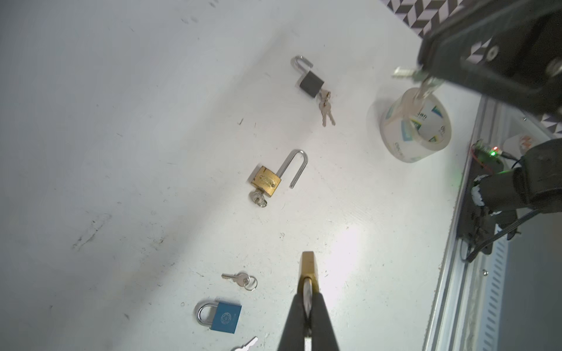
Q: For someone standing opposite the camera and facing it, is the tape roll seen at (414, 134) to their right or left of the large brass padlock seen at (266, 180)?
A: left
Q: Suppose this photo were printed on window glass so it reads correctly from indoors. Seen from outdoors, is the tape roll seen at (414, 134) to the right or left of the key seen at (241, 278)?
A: left
